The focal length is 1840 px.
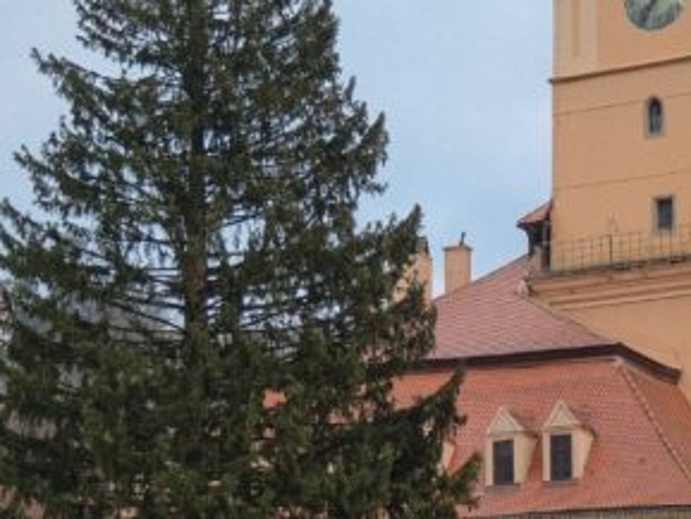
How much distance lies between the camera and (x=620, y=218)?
4243cm

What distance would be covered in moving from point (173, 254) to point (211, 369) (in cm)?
200

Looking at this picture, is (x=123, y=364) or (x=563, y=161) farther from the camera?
(x=563, y=161)

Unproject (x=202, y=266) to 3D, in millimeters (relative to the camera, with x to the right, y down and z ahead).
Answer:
(-1798, 89, 23479)

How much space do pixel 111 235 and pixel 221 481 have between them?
3885mm

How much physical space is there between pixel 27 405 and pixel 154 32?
16.9 feet

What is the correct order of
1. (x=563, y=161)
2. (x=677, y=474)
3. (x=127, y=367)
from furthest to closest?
1. (x=563, y=161)
2. (x=677, y=474)
3. (x=127, y=367)

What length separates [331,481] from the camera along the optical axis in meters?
22.0

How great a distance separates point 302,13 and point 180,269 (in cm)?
392

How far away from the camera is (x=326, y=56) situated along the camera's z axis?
24.7 metres

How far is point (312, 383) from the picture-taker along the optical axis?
22.7m

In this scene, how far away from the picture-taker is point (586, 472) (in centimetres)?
3662

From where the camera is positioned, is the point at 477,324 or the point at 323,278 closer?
the point at 323,278

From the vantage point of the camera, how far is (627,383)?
1485 inches

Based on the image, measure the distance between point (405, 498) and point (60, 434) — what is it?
4.28m

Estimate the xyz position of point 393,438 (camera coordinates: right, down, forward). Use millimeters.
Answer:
(614, 2284, 23526)

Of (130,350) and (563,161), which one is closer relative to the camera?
(130,350)

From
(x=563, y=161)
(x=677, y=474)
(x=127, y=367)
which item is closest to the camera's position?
(x=127, y=367)

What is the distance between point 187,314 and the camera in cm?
2353

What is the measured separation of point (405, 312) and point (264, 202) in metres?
2.33

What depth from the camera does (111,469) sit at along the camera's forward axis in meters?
22.1

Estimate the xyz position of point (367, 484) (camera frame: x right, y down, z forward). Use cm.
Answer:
(26, 270, 2226)

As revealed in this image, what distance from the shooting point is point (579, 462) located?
1444 inches
